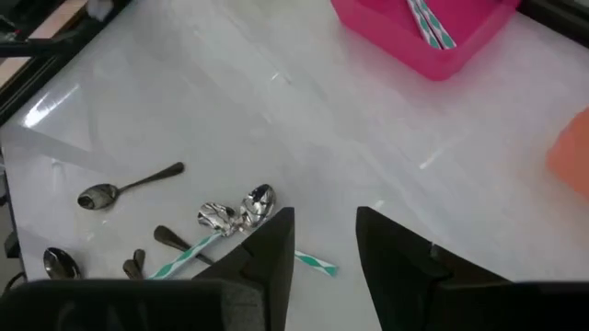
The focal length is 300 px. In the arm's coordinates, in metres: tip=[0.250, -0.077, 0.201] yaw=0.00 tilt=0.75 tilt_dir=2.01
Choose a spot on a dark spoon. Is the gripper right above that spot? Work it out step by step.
Dark spoon: at (164, 234)
Where the gripper would land: (383, 246)
Offset right in the picture ~ -0.272 m
Offset up in the picture ~ 0.017 m
Picture right, in the arm's axes = (cos(yaw), sin(yaw)) = (cos(0.00), sin(0.00)) = (1.000, 0.000)
Picture up, in the arm's axes = (-sin(yaw), cos(yaw)) = (0.000, 1.000)
Move = offset right * picture right + offset up * picture up = -0.272 * (1.000, 0.000) + 0.017 * (0.000, 1.000) = (-0.272, 0.017) m
Goal = tip + move = (0.250, -0.077) + (-0.272, 0.017) = (-0.022, -0.060) m
Distance to move = sqrt((-0.272)**2 + 0.017**2) = 0.273 m
Lined up (within 0.02 m)? 0.273 >= 0.02, so no
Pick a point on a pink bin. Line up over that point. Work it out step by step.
Pink bin: at (379, 18)
Where the gripper would land: (383, 246)
Offset right in the picture ~ 0.020 m
Offset up in the picture ~ 0.224 m
Picture right, in the arm's axes = (cos(yaw), sin(yaw)) = (cos(0.00), sin(0.00)) = (1.000, 0.000)
Picture up, in the arm's axes = (-sin(yaw), cos(yaw)) = (0.000, 1.000)
Move = offset right * picture right + offset up * picture up = 0.020 * (1.000, 0.000) + 0.224 * (0.000, 1.000) = (0.020, 0.224) m
Goal = tip + move = (0.250, -0.077) + (0.020, 0.224) = (0.270, 0.147) m
Distance to move = sqrt(0.020**2 + 0.224**2) = 0.225 m
Lined up to begin with (within 0.02 m)? 0.225 >= 0.02, so no
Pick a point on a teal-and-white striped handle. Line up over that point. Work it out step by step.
Teal-and-white striped handle: at (168, 269)
Where the gripper would land: (383, 246)
Offset right in the picture ~ -0.251 m
Offset up in the picture ~ -0.025 m
Picture right, in the arm's axes = (cos(yaw), sin(yaw)) = (cos(0.00), sin(0.00)) = (1.000, 0.000)
Picture up, in the arm's axes = (-sin(yaw), cos(yaw)) = (0.000, 1.000)
Move = offset right * picture right + offset up * picture up = -0.251 * (1.000, 0.000) + (-0.025) * (0.000, 1.000) = (-0.251, -0.025) m
Goal = tip + move = (0.250, -0.077) + (-0.251, -0.025) = (-0.001, -0.102) m
Distance to move = sqrt((-0.251)**2 + (-0.025)**2) = 0.252 m
Lined up to begin with (within 0.02 m)? 0.252 >= 0.02, so no
